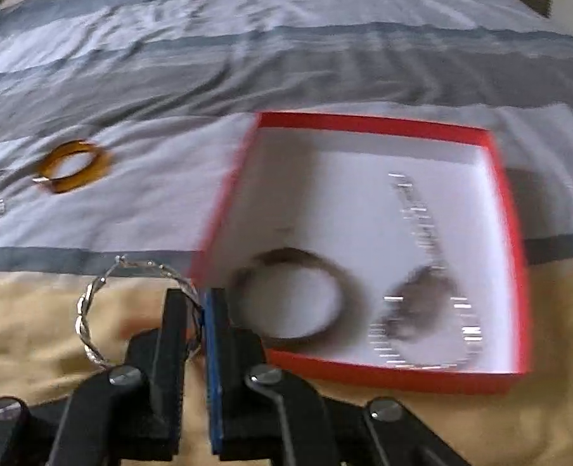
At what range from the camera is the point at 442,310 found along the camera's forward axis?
0.795 ft

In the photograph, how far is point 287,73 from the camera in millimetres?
448

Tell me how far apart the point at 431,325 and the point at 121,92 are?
443 millimetres

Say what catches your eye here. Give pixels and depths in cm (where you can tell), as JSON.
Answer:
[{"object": "brown bangle", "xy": [290, 297]}, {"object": "twisted silver bangle", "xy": [81, 317]}, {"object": "red box", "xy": [373, 126], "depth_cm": 31.7}, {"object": "silver chain", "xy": [417, 215]}, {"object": "beaded bracelet", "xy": [417, 304]}]

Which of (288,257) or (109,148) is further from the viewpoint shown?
(109,148)

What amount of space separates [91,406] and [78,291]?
0.737 feet

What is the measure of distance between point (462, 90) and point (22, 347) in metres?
0.497

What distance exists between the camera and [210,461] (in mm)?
183

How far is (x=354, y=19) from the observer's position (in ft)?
1.886

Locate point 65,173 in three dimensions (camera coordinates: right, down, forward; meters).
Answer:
(-0.223, -0.059, 0.346)

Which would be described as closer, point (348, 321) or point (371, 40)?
point (348, 321)

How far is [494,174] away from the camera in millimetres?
277

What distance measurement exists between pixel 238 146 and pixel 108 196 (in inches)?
5.10

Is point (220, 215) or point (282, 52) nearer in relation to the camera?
point (220, 215)

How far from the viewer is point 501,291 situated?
0.784 feet

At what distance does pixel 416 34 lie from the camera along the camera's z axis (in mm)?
523

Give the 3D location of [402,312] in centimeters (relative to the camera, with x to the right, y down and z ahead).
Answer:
(7.7, 5.1, 24.3)

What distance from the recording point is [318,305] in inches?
9.84
